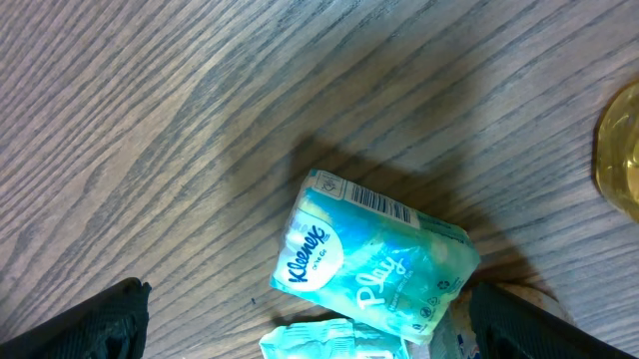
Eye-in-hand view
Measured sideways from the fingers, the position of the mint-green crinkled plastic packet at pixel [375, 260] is 23 mm to the right.
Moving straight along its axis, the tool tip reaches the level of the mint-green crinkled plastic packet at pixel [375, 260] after 31 mm.
